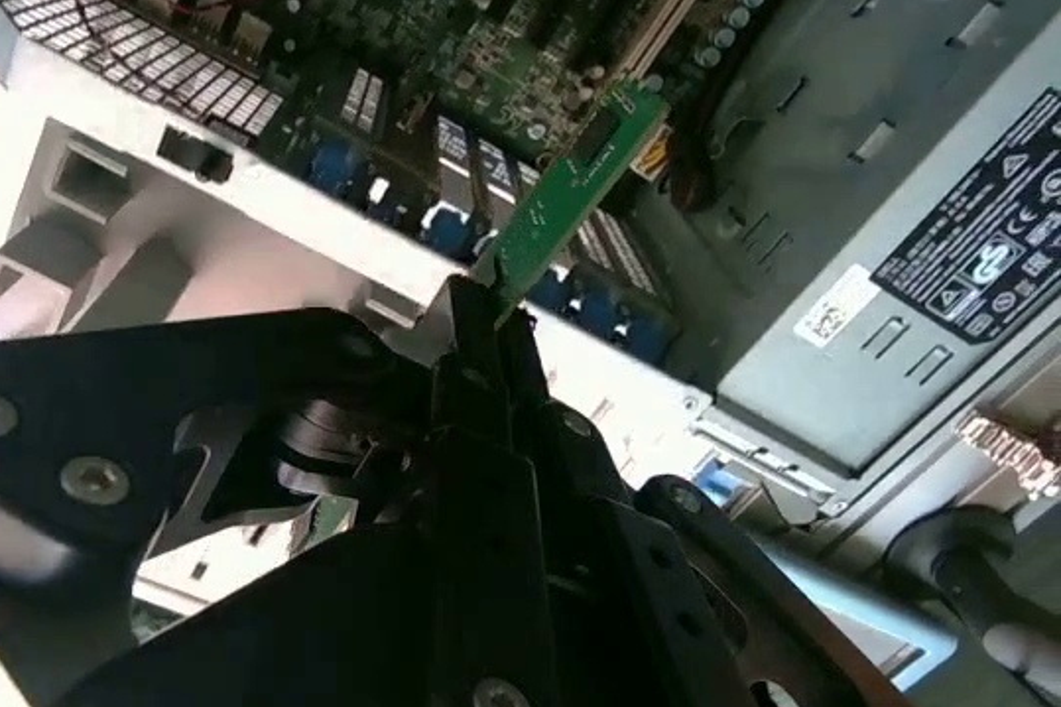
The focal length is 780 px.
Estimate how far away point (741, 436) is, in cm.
25.8
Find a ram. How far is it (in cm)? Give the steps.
Pixel: (579, 182)
Opposite edges: (500, 276), (650, 91)
Span in the image = √((650 - 500)² + (276 - 91)²) = 238 px
True span ≈ 4.6 cm
Distance from the camera = focal length · true span / span in the image = 780 · 4.6 / 238 = 15.1 cm
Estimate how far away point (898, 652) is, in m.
0.541
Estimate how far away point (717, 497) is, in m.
0.281
